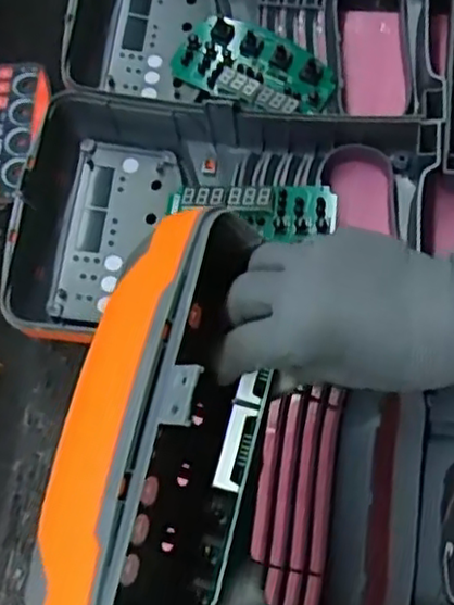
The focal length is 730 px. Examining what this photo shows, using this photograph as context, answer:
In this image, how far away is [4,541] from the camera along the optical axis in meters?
0.61

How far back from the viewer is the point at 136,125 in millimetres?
638

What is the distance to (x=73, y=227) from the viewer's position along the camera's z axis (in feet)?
2.03

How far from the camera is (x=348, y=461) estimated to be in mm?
497

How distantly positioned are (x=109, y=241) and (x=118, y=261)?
18 mm

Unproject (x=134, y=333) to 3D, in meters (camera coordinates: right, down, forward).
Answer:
(-0.038, 0.013, 0.318)

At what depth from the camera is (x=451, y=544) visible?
1.200 ft

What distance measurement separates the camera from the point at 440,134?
0.59 m

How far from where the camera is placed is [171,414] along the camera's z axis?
30.2 centimetres

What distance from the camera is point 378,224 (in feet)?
2.15

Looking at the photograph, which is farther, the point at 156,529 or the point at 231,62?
the point at 231,62

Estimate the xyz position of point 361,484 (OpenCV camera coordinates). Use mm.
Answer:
(91, 121, 500)

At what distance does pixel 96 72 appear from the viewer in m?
0.62

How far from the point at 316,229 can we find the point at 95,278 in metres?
0.18

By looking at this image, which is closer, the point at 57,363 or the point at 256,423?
the point at 256,423

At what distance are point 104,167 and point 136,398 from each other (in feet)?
1.21

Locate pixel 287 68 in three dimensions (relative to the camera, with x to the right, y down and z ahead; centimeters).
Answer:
(5.5, -21.4, 65.4)

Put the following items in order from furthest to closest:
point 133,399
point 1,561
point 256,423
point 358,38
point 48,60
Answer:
1. point 48,60
2. point 358,38
3. point 1,561
4. point 256,423
5. point 133,399

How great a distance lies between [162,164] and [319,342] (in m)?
0.36

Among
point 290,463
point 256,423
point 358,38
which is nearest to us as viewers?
point 256,423

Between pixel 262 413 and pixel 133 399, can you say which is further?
pixel 262 413

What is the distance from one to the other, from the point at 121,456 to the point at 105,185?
1.223 feet

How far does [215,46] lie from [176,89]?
5.4 centimetres
